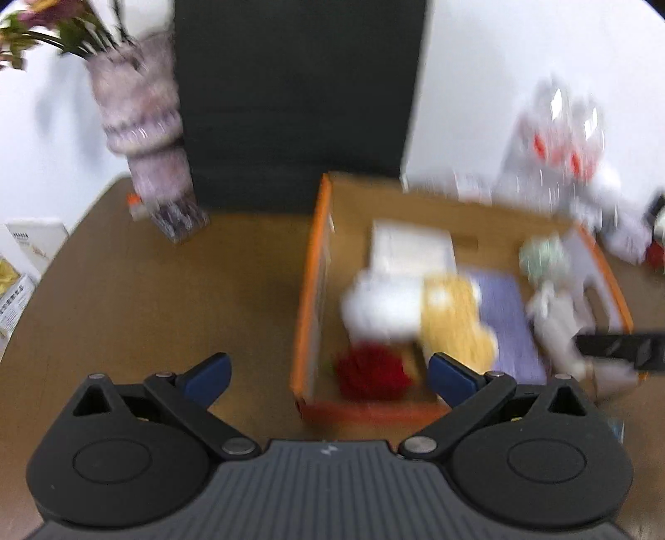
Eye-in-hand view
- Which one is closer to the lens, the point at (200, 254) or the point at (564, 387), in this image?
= point at (564, 387)
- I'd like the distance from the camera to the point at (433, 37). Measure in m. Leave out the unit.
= 0.278
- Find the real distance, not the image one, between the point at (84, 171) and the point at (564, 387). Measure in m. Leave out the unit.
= 0.745
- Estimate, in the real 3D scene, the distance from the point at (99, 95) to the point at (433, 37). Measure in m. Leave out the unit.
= 0.406
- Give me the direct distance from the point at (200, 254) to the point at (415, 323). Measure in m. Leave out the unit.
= 0.242
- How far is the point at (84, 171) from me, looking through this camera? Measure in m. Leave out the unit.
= 0.461
